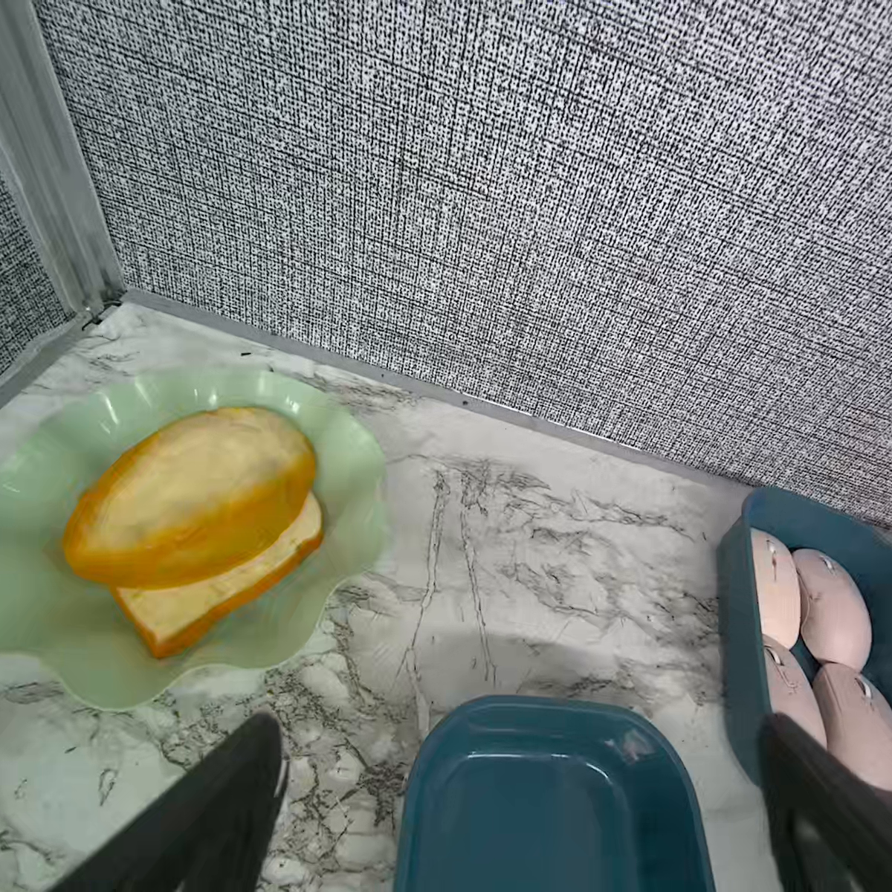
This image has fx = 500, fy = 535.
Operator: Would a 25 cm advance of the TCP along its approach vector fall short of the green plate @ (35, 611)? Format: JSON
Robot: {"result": false}
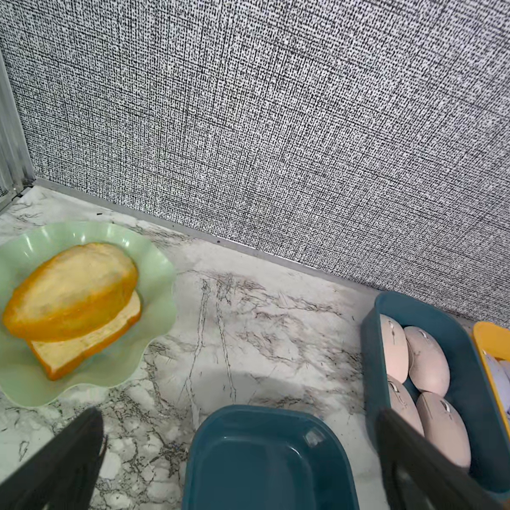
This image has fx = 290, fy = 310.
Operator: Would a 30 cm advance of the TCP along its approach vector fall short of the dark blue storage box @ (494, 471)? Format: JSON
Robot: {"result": false}
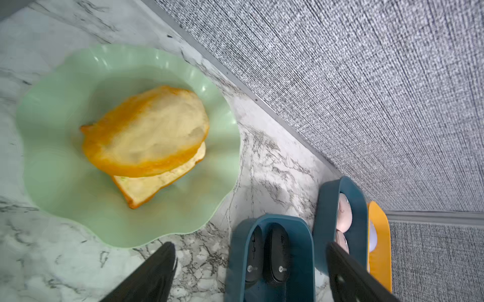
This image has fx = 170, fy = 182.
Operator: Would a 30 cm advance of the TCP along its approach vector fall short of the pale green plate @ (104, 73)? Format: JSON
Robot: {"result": false}
